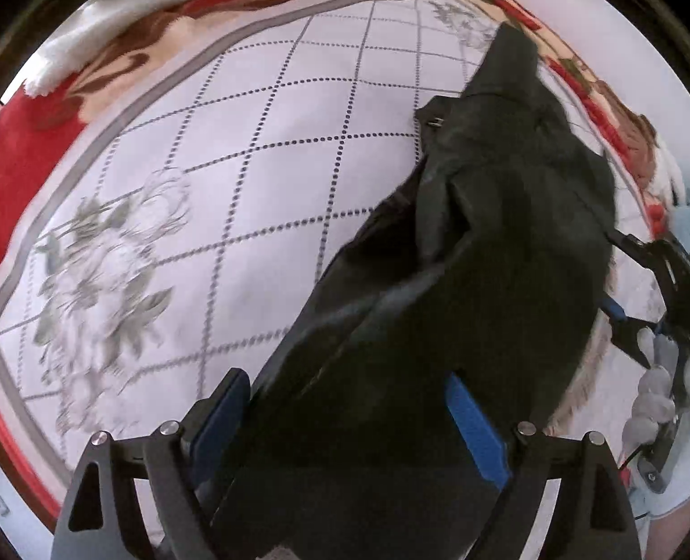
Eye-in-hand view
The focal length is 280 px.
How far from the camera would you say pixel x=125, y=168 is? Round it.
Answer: Roughly 0.12 m from the viewpoint.
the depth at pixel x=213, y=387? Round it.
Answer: Pixel x=213, y=387 sits about 0.12 m away.
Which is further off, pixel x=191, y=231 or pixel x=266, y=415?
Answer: I think pixel x=191, y=231.
